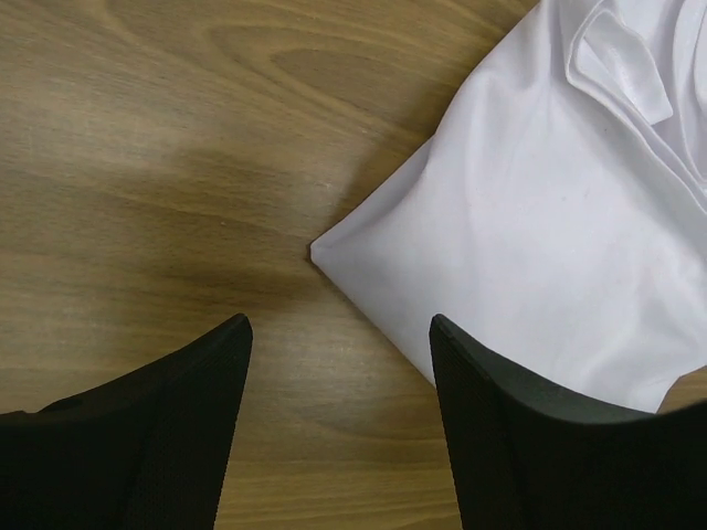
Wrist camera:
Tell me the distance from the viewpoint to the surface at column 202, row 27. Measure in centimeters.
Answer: 15.5 centimeters
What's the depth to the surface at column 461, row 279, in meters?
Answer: 0.189 meters
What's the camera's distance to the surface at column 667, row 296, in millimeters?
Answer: 233 millimeters
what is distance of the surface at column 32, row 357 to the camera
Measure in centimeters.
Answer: 15.6 centimeters
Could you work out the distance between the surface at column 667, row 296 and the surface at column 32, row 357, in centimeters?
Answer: 29.8 centimeters
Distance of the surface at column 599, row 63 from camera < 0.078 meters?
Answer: No
